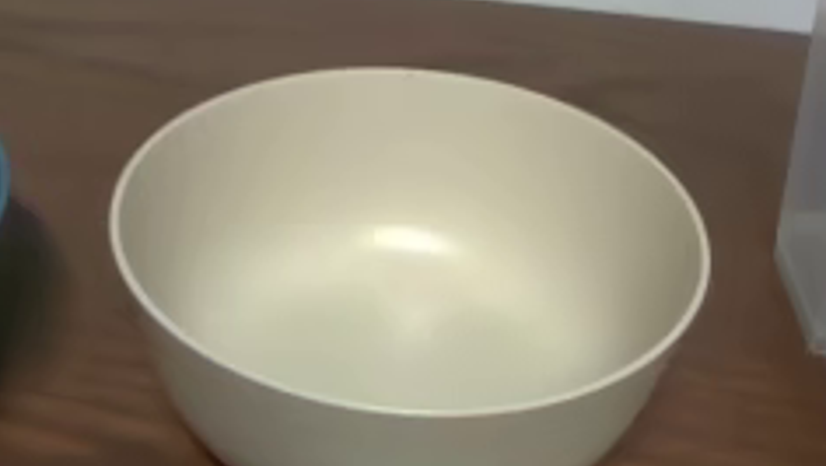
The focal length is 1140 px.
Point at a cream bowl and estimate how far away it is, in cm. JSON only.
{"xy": [411, 250], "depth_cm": 39.9}
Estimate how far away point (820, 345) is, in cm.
38.0
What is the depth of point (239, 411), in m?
0.269
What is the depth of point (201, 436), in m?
0.300
